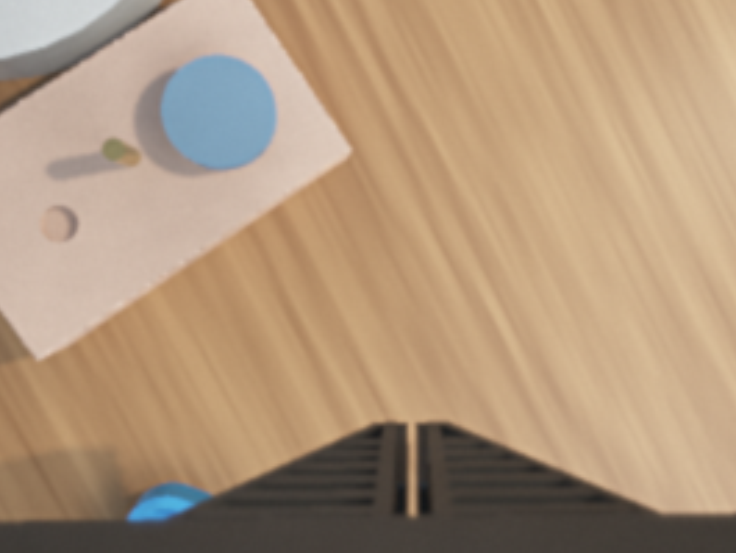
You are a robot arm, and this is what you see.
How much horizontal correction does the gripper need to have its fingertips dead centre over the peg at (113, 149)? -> 8.6 centimetres
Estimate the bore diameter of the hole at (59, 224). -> 0.9 centimetres
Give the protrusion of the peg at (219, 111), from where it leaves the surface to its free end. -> 0.9 centimetres
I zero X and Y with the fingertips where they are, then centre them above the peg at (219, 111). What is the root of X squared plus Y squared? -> 8.1 centimetres
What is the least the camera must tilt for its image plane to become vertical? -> 84°
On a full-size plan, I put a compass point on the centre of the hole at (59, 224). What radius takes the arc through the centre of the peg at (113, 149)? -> 2.3 centimetres
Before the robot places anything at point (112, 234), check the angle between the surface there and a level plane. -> 0°
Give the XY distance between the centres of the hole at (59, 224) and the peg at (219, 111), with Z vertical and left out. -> 4.7 centimetres
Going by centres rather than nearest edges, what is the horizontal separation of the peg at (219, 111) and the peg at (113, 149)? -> 2.4 centimetres
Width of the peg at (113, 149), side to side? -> 0.5 centimetres
